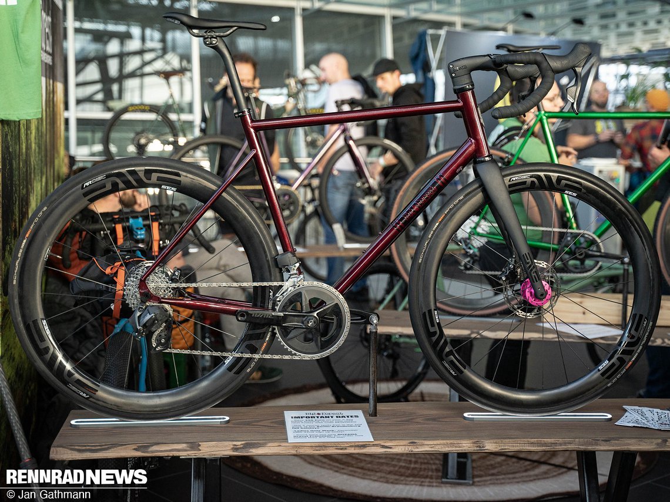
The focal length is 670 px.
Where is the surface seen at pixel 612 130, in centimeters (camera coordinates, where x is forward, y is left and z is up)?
(581, -241, 104)

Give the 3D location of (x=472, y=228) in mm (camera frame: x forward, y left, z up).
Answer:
(2867, -590, 98)

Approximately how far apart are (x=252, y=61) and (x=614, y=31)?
780cm

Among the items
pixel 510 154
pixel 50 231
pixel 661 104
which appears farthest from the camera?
pixel 661 104

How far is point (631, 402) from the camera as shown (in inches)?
79.4

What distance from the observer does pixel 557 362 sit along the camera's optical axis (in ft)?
9.64

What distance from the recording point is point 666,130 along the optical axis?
310 cm

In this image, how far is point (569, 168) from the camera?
1.82 m

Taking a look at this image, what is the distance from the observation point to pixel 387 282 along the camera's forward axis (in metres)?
3.96

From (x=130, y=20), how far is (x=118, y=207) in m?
5.01

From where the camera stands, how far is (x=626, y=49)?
449 inches

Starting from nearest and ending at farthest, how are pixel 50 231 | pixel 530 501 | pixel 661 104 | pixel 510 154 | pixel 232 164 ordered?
pixel 50 231 → pixel 530 501 → pixel 510 154 → pixel 232 164 → pixel 661 104

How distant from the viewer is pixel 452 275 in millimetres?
3312

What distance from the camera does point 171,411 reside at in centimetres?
175

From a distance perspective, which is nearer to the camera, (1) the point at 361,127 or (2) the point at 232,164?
(2) the point at 232,164

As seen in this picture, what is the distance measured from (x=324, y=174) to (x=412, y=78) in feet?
15.7

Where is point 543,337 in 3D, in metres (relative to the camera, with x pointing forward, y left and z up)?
(2.32, -0.72, -0.30)

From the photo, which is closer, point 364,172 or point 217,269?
point 217,269

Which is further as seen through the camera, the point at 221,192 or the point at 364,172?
the point at 364,172

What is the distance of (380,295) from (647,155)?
1790 mm

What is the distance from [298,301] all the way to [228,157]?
2.58 metres

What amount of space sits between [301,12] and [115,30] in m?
2.31

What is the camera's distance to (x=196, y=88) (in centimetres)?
781
